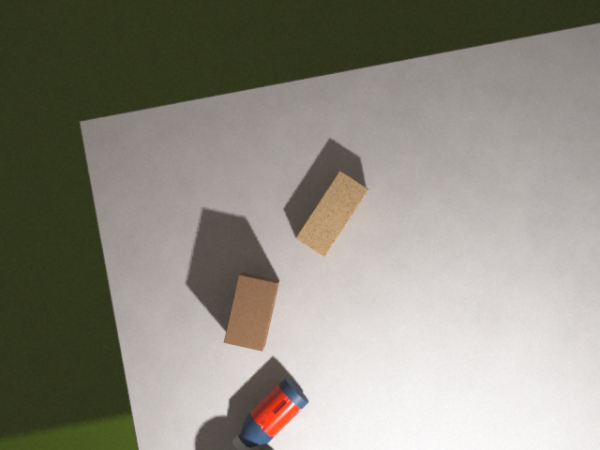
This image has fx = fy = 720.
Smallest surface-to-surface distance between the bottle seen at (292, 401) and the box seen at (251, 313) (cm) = 6.0
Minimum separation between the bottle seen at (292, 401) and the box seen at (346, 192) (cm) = 20.5
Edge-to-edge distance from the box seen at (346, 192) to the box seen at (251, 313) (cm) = 7.3
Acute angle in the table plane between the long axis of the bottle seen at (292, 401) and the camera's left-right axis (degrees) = 45
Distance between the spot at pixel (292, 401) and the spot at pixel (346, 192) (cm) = 34.3
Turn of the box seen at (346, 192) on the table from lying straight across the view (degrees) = 57
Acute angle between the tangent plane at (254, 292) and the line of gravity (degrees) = 90
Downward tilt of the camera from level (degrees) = 88
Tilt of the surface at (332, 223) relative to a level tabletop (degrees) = 0
